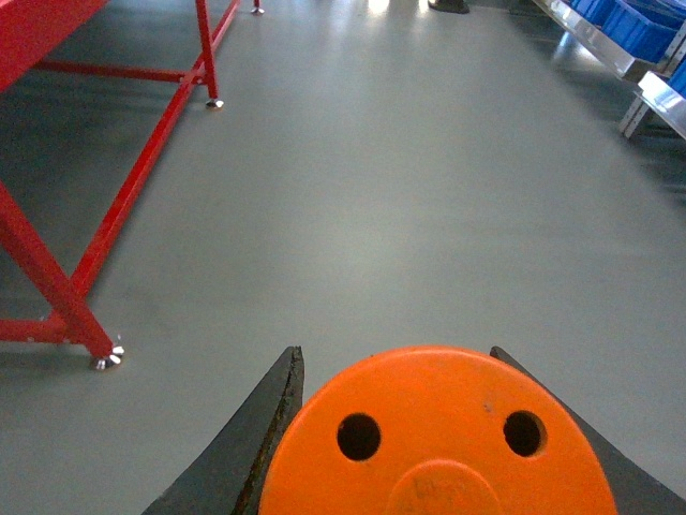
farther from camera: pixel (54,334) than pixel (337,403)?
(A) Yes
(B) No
(A)
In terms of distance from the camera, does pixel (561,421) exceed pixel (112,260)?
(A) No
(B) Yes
(A)
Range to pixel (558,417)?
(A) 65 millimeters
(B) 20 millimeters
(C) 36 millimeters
(A)
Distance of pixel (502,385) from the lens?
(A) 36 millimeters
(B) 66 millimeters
(B)
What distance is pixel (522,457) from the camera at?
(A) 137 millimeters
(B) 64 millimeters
(B)
